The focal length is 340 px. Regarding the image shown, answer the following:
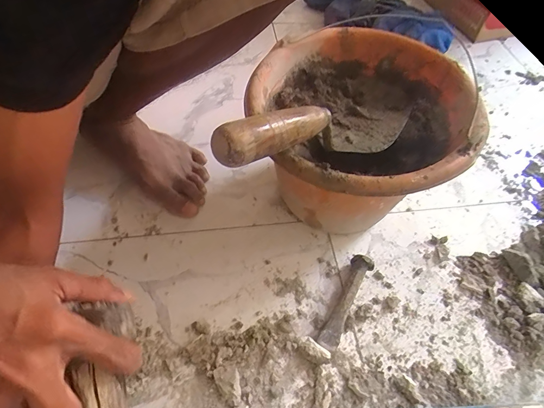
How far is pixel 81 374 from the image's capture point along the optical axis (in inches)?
9.70

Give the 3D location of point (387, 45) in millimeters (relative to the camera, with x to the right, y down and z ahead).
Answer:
(144, -197, 428)

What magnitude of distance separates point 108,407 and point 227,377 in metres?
0.128

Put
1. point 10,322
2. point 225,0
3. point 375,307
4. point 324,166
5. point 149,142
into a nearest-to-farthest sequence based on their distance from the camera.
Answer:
point 10,322, point 225,0, point 324,166, point 375,307, point 149,142

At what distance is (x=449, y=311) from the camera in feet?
1.330

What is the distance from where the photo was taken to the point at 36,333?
203mm

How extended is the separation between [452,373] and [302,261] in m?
0.199

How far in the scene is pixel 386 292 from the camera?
415 mm

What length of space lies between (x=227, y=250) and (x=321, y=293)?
12.8 centimetres

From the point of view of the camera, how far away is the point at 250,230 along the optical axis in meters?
0.450

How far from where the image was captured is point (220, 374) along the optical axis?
1.148 ft

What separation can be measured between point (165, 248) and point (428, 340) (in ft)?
1.075

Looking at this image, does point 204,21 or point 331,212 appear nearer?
point 204,21

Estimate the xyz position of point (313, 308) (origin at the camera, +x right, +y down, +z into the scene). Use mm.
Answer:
(48, 122, 402)

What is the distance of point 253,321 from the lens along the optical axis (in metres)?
0.388

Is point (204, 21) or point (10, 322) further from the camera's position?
point (204, 21)

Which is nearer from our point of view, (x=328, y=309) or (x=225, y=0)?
(x=225, y=0)

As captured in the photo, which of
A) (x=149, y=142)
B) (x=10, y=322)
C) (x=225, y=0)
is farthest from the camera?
(x=149, y=142)

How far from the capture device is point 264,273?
0.423m

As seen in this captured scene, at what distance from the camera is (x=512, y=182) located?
51.4 cm

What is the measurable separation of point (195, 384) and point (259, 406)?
0.068m

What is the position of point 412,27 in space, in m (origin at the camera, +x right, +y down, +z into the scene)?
(0.267, -0.335, 0.654)

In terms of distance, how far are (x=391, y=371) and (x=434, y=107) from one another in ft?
0.984
